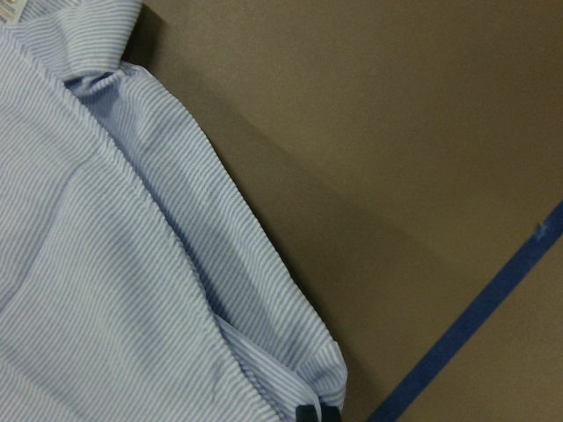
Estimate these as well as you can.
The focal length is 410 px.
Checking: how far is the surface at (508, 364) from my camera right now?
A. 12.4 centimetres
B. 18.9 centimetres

B

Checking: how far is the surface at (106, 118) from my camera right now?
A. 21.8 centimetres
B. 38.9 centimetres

A

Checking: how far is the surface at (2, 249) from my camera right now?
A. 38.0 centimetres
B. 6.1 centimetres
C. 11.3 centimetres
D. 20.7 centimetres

D

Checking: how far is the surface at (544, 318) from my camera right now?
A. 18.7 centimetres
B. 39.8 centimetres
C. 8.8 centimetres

A

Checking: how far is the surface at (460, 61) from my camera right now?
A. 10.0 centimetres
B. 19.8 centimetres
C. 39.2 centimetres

B

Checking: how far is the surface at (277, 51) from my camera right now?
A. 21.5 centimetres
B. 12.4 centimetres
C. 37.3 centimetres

A

